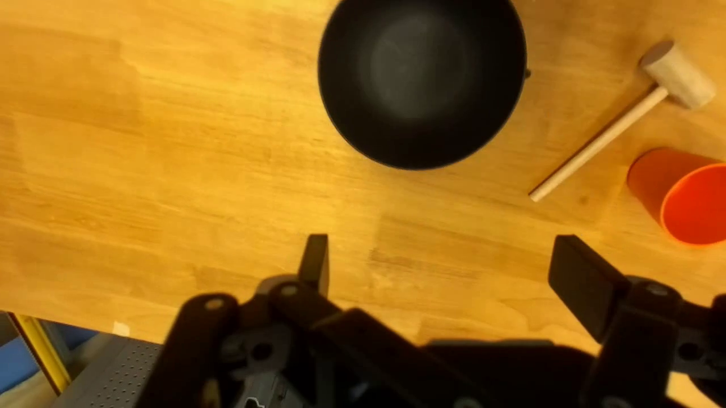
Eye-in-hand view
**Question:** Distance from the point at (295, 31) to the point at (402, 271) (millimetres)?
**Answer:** 294 millimetres.

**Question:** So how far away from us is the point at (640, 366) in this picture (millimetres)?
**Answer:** 79 millimetres.

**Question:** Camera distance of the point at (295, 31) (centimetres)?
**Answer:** 41.3 centimetres.

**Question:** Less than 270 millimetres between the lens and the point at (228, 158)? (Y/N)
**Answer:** N.

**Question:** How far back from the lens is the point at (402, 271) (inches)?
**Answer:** 20.1 inches.

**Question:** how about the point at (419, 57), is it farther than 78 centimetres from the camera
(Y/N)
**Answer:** N.

